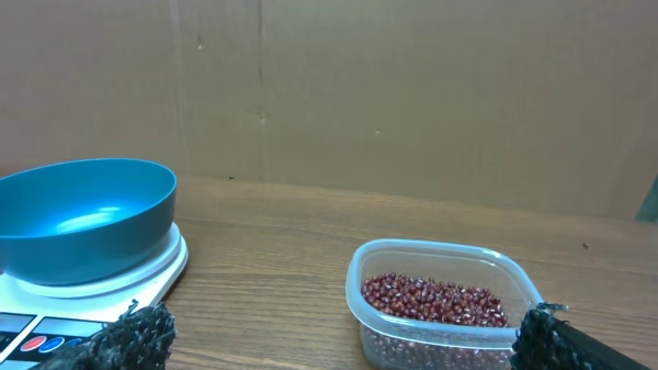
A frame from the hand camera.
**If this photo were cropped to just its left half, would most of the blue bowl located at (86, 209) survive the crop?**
Yes

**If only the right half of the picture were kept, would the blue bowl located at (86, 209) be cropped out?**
Yes

